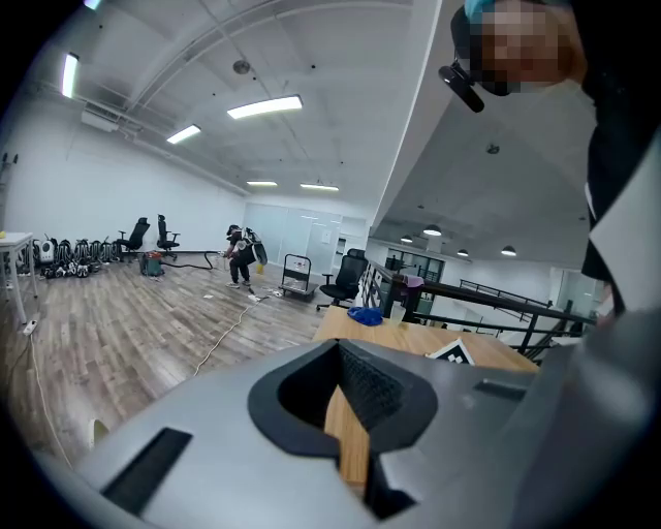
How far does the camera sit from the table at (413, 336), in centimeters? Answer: roughly 70.4 cm
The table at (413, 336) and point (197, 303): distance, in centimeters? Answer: roughly 256.9 cm
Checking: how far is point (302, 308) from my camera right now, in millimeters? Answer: roughly 2592 mm
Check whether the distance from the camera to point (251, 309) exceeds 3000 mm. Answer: no
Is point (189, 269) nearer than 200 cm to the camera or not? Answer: no
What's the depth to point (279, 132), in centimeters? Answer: roughly 307.8 cm
